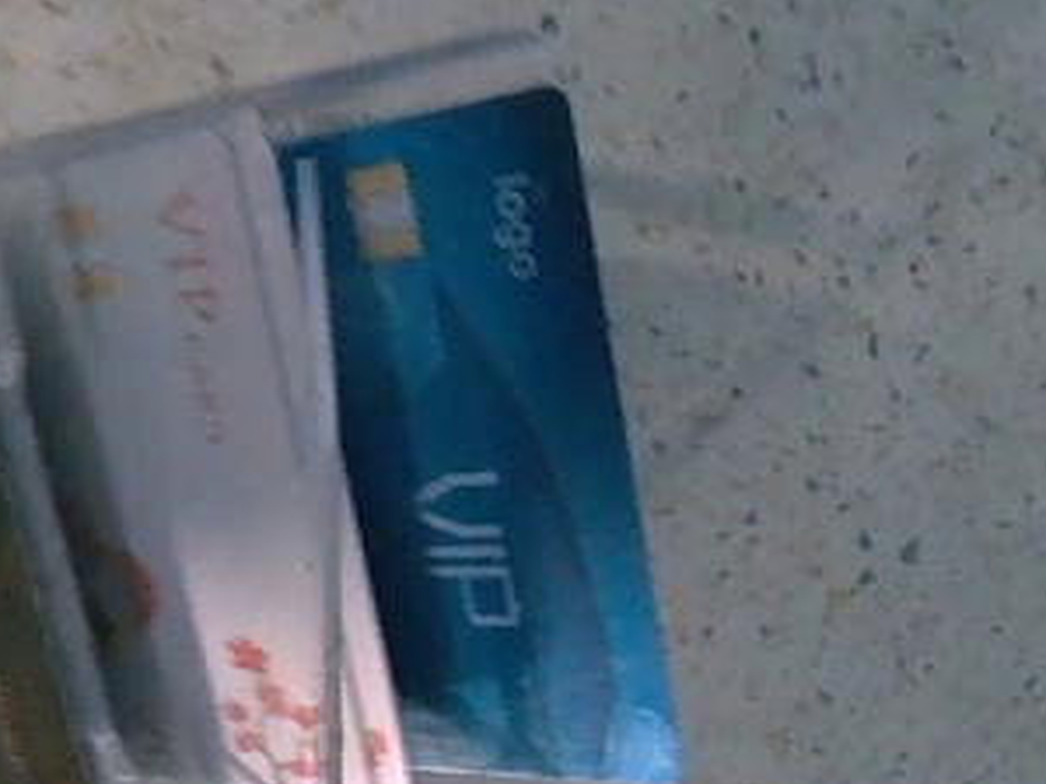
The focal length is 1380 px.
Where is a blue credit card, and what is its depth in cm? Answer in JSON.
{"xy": [484, 439], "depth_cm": 16.7}
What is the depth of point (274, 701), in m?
0.178
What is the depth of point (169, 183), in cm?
16.1
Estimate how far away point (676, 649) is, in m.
0.237
